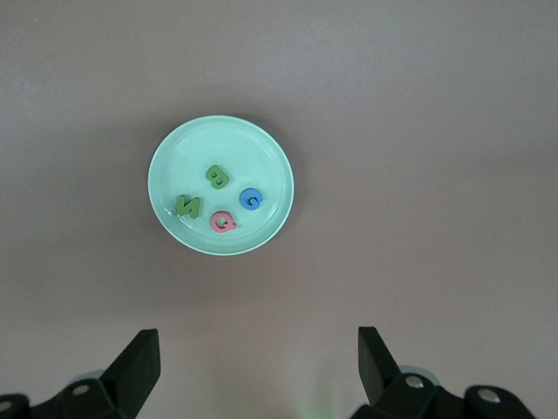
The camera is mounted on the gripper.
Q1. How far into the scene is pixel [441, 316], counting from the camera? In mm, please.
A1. 578

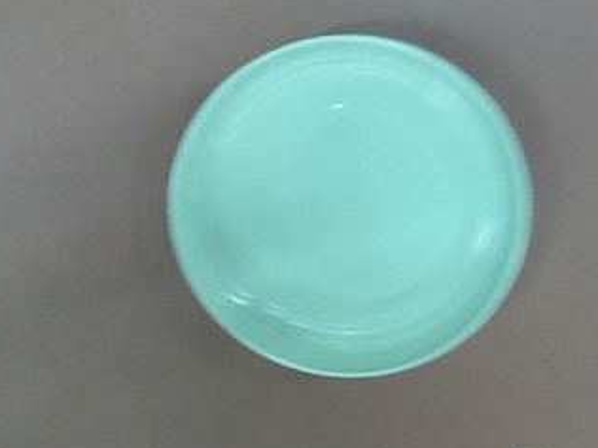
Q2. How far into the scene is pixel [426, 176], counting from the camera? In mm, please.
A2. 412

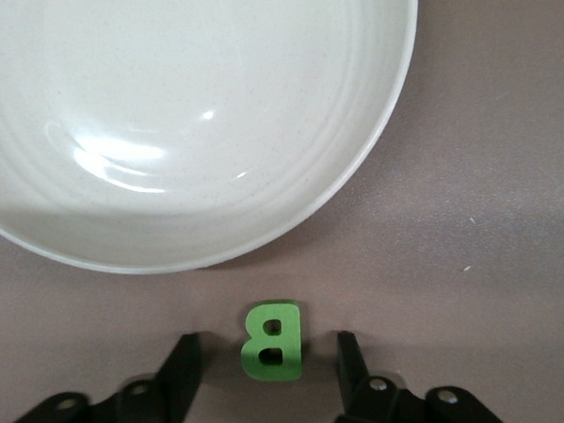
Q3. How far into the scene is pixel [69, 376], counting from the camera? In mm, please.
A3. 158

